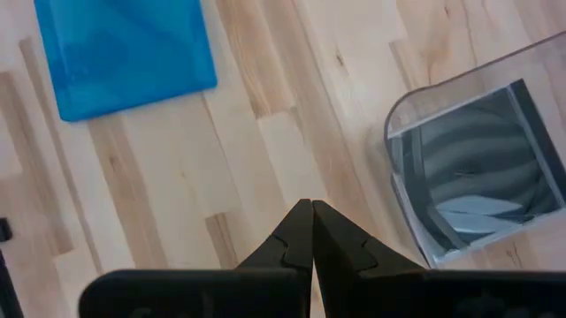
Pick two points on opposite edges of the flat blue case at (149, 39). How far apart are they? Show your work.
True size ≈ 17.7 cm
Opposite edges: (48, 62), (206, 27)
Apparent size = √((206 − 48)² + (62 − 27)²) = 162 px
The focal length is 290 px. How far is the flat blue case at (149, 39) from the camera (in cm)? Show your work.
Distance from the camera = focal length × true size / apparent size = 290 × 17.7 / 162 = 31.7 cm
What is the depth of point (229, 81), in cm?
30.2
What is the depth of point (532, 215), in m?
0.258
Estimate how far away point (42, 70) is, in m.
0.313
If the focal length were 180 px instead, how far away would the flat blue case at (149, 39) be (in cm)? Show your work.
Distance from the camera = focal length × true size / apparent size = 180 × 17.7 / 162 = 19.7 cm
